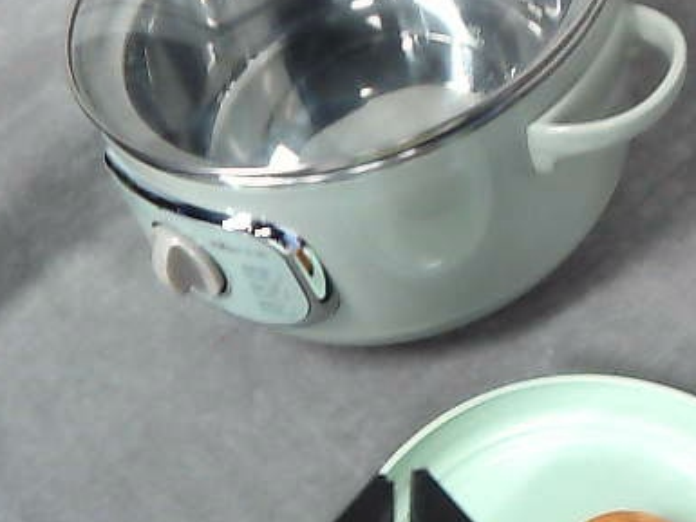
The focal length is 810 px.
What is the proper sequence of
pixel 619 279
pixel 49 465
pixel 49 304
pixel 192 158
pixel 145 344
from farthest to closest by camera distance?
pixel 49 304 > pixel 145 344 > pixel 49 465 > pixel 619 279 > pixel 192 158

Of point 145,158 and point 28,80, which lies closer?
point 145,158

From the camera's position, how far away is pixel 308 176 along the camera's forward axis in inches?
11.72

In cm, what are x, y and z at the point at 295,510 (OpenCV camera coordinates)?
(-2.4, 11.3, 36.6)

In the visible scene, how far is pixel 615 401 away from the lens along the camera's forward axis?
33.4 centimetres

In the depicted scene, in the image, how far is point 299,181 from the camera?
0.299 metres

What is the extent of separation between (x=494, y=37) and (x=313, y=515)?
0.860 ft

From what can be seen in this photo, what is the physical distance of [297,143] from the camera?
46.4 centimetres

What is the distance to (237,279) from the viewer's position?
0.345 metres

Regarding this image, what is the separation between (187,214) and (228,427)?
122 millimetres

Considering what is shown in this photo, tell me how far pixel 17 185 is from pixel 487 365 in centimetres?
34.1

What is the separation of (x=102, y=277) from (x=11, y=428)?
9.7 cm

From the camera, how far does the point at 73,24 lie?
1.269 feet

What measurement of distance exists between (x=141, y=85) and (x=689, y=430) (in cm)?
28.7

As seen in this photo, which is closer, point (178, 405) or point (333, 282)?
point (333, 282)

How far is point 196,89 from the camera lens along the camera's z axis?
0.440 meters

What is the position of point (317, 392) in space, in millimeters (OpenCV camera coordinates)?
(-15, 65, 399)

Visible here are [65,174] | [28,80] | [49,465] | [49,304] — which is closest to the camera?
[49,465]

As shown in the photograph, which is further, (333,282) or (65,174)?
(65,174)

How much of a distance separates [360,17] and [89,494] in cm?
28.8

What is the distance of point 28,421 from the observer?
0.436 metres

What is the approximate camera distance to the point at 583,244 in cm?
40.7

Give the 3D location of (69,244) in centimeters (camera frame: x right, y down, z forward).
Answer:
(-16.7, -0.9, 50.5)
